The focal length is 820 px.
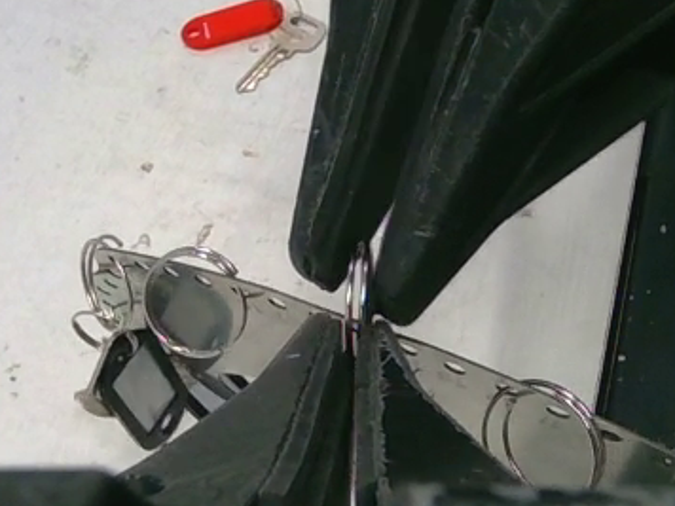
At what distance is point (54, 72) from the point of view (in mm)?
383

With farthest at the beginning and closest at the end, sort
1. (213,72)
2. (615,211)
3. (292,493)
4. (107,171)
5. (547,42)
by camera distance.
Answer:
1. (213,72)
2. (107,171)
3. (615,211)
4. (547,42)
5. (292,493)

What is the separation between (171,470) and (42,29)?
369 mm

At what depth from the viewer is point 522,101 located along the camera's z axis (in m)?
0.123

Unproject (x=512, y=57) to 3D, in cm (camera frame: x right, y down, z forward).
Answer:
(2.6, -2.9, 12.0)

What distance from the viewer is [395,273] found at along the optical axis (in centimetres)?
13.4

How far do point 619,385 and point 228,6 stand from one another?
24.7cm

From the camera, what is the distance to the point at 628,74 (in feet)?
0.509

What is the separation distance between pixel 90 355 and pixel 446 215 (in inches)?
8.13

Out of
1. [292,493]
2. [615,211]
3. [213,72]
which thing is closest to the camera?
[292,493]

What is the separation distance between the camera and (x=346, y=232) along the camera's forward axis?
0.453 feet

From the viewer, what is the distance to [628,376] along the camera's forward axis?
27.3cm

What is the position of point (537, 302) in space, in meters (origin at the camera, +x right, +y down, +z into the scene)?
(0.072, 0.018, 0.293)

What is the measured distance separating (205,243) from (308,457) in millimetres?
241

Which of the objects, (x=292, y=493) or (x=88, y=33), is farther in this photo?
(x=88, y=33)

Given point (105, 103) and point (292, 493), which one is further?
point (105, 103)

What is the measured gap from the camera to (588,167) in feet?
1.057

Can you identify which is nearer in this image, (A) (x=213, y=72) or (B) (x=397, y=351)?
(B) (x=397, y=351)

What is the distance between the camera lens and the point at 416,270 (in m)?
0.133

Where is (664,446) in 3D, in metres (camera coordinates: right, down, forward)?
(0.101, 0.060, 0.248)

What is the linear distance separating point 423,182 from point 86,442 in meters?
0.198

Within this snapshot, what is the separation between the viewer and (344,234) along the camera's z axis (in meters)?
0.138

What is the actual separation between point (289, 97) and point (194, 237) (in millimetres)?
79
